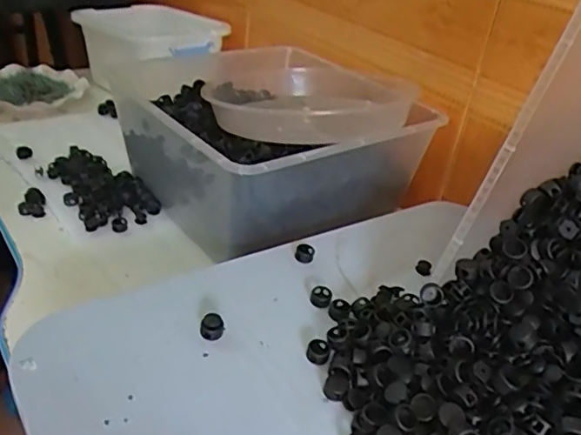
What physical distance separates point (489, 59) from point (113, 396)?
483 mm

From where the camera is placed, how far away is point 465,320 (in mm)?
389

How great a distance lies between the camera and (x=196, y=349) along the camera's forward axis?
401 millimetres

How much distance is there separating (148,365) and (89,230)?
271 mm

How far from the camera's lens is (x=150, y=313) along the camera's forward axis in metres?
0.410

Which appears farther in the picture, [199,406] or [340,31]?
[340,31]

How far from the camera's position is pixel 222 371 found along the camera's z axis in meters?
0.394

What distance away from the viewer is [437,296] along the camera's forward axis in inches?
16.80

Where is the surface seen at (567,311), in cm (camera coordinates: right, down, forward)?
(18.9, 6.4, 38.4)

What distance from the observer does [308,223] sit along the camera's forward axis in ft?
1.950

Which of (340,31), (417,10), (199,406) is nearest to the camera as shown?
(199,406)

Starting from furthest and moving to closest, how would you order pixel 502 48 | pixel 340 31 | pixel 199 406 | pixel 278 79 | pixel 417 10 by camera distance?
pixel 340 31 → pixel 278 79 → pixel 417 10 → pixel 502 48 → pixel 199 406

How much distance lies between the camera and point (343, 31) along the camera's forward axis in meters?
1.205

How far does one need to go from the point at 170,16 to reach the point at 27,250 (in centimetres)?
40.1

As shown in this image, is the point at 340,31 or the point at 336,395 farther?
the point at 340,31

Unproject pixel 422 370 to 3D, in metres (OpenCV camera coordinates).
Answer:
(0.091, 0.105, 0.388)

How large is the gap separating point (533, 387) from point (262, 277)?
0.724 feet

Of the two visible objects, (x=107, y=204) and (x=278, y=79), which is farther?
(x=278, y=79)

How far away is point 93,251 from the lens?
22.56 inches

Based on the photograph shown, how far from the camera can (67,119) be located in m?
0.759

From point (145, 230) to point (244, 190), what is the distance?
178 mm

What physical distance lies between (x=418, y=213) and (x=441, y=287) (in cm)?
18.6

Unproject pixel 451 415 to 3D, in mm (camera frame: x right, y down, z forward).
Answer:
(99, 122, 346)
